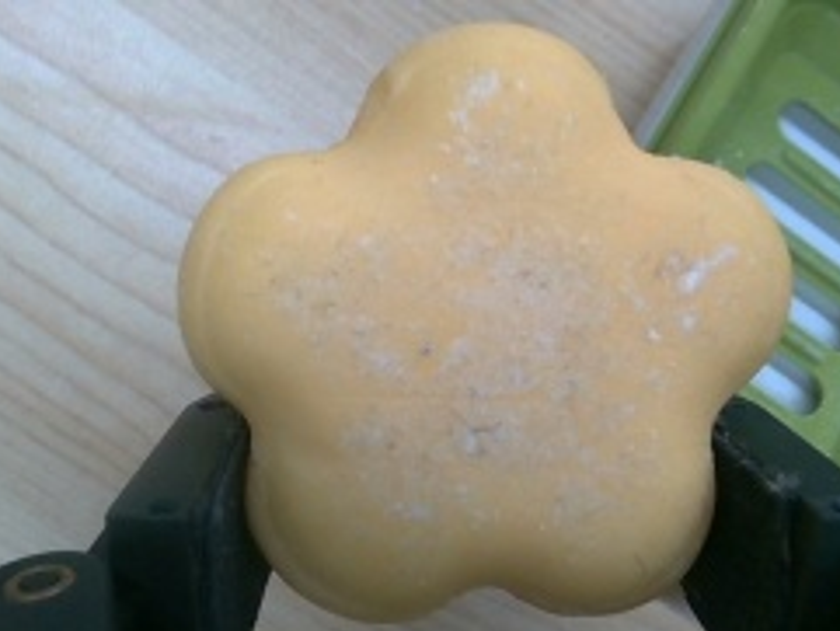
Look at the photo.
<question>Set the gripper width for the soap at pixel (479, 322): how wide is it? Spell it out.</question>
<answer>Six centimetres.</answer>
<question>In this picture, how far from the camera is the soap at pixel (479, 322)? Spell it out.</question>
<answer>Seven centimetres.</answer>
